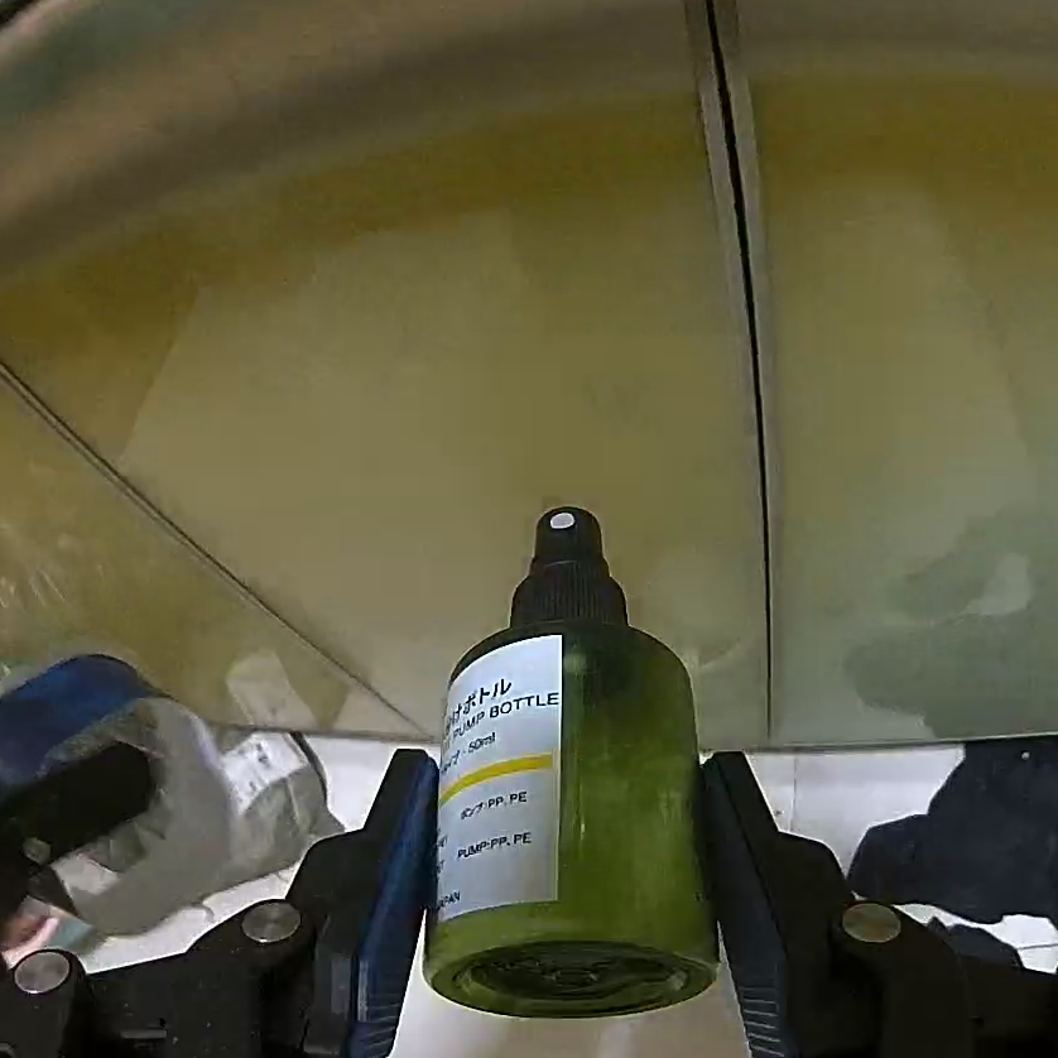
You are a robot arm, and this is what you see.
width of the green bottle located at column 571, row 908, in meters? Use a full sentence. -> The green bottle located at column 571, row 908 has a width of 0.03 m.
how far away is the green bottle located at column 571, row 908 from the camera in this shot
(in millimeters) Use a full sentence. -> Measured from the camera, the green bottle located at column 571, row 908 is 84 mm away.
